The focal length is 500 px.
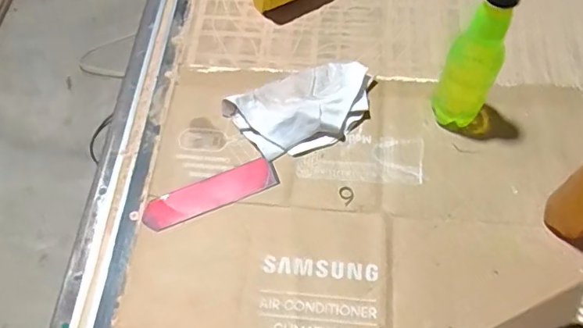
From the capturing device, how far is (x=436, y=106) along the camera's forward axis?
0.593 m

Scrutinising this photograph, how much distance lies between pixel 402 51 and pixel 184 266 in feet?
1.237

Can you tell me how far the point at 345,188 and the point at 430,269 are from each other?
0.124 metres

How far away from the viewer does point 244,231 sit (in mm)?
540

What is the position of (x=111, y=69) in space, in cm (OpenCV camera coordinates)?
(-54.2, -28.6, 150.2)

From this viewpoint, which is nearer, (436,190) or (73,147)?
(436,190)

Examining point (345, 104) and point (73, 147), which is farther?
point (73, 147)

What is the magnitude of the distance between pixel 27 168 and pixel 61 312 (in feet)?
2.891

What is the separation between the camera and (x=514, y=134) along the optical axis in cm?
58.0

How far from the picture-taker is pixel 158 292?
521 mm

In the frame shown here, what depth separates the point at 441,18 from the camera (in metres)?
0.664

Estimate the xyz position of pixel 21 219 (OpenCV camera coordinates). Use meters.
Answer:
(-0.697, 0.142, 1.289)

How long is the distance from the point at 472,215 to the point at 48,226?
109.7 cm

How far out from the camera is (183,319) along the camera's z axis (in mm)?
507

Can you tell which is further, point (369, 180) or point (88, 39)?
point (88, 39)

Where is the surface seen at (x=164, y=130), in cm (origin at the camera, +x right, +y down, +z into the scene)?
(-15.5, -4.0, 60.8)

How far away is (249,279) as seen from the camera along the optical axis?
51.8 cm

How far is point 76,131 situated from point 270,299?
3.717ft

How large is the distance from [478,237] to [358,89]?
0.214 m

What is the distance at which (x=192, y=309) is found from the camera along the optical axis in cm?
51.1

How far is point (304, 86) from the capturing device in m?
0.587

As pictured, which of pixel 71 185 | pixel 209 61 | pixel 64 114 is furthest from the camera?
pixel 64 114

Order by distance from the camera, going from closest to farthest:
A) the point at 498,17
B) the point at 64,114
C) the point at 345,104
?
1. the point at 498,17
2. the point at 345,104
3. the point at 64,114
